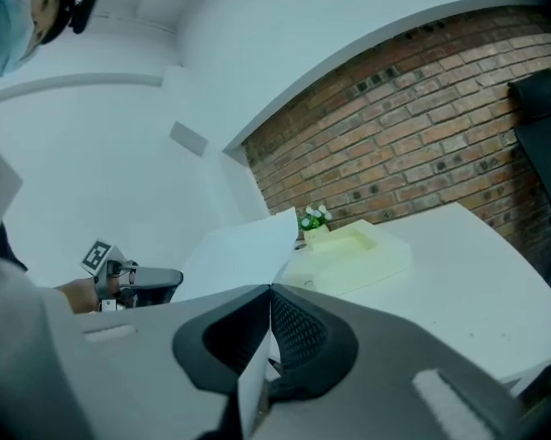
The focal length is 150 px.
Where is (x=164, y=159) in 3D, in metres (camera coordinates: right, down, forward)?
(-0.589, -0.315, 0.662)

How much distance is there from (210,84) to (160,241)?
36.09 inches

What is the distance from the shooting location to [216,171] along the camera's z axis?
2.587ft

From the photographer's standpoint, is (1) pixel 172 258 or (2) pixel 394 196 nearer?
(2) pixel 394 196

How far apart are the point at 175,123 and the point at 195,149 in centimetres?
19.5

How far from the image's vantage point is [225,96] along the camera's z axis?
0.638 meters

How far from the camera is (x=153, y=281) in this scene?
18.9 cm

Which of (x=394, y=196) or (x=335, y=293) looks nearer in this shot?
(x=335, y=293)

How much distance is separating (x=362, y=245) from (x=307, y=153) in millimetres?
470

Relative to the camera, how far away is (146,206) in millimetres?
563

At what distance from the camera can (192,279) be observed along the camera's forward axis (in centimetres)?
22.1

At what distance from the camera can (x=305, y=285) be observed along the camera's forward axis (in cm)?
42.7

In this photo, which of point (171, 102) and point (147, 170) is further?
point (171, 102)

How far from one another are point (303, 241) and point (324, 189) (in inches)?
12.01

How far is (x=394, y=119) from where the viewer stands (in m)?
0.423

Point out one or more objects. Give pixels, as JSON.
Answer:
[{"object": "paper", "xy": [239, 248]}]

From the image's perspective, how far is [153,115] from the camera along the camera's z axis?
0.647m

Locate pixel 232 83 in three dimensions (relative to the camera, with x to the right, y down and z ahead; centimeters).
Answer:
(-21.9, -69.7, 59.0)
